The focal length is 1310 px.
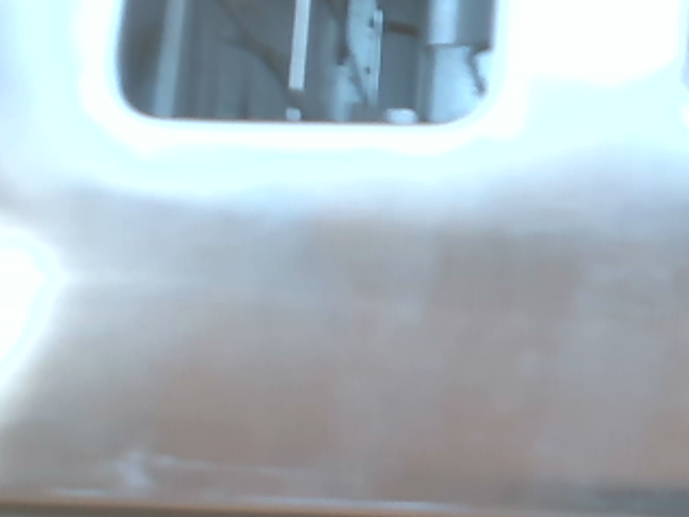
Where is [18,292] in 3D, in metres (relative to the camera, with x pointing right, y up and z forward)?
(-0.031, -0.003, 0.129)

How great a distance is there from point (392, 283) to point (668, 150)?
0.094 ft

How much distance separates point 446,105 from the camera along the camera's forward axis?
8.39 inches

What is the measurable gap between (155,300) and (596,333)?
0.136 feet

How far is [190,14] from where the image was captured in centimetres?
14.8

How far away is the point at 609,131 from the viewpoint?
122 mm

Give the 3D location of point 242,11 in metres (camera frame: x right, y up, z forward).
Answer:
(-0.013, 0.031, 0.165)

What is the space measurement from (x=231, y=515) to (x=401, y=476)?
0.016 meters

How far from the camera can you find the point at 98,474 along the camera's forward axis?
0.409 feet

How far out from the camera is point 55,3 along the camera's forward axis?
0.134m

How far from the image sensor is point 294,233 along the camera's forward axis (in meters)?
0.125

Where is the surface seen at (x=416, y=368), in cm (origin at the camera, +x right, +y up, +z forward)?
(0.7, -1.0, 12.1)

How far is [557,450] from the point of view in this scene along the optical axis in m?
0.118

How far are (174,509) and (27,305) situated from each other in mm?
24

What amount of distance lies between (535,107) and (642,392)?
0.028 meters

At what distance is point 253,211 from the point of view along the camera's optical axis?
12.6 cm

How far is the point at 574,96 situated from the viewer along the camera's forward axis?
12.3 centimetres
